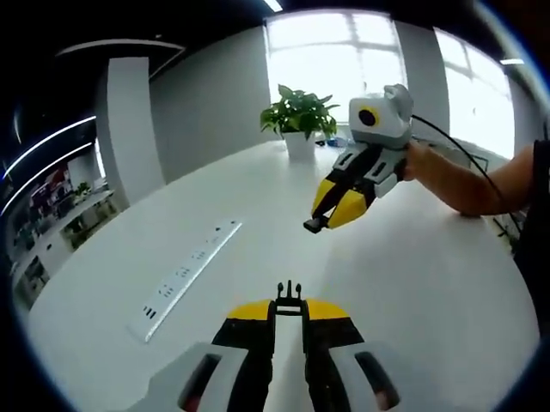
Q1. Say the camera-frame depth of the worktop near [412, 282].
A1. approximately 17cm

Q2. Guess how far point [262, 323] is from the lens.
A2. approximately 8cm

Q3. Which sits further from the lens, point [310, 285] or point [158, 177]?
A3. point [158, 177]

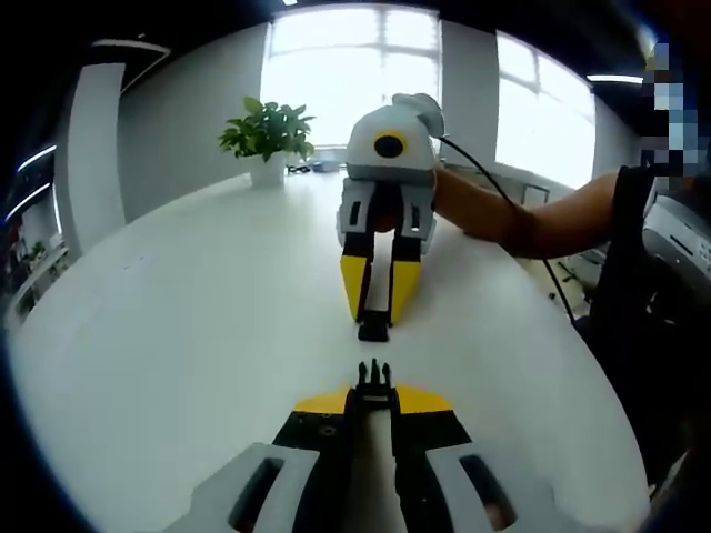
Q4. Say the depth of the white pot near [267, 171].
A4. approximately 73cm

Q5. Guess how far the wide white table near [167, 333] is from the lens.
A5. approximately 15cm

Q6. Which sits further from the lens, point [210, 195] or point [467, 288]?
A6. point [210, 195]

